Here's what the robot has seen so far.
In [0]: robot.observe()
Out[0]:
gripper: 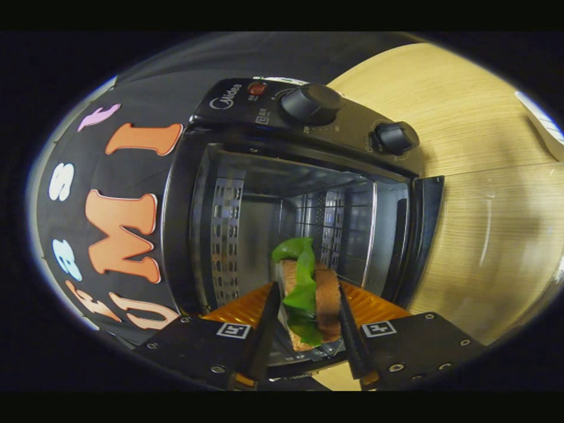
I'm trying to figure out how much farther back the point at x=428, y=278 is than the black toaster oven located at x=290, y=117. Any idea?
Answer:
around 32 mm
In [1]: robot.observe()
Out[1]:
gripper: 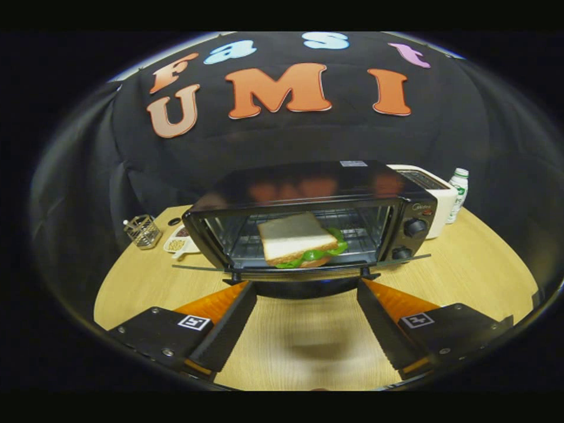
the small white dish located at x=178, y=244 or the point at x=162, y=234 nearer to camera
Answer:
the small white dish located at x=178, y=244
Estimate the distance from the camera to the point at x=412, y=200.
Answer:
around 212 mm
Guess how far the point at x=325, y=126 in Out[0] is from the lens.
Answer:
around 117 mm
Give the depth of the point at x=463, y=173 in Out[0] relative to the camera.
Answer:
around 116 mm
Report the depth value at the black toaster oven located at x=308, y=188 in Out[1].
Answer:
around 287 mm
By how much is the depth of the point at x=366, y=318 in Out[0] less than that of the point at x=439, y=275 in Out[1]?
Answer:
208 mm
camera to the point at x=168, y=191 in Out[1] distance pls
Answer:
around 948 mm
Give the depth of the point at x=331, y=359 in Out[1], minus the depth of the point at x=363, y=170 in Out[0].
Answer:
54 mm
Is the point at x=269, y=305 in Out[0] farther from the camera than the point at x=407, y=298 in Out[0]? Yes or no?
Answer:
no
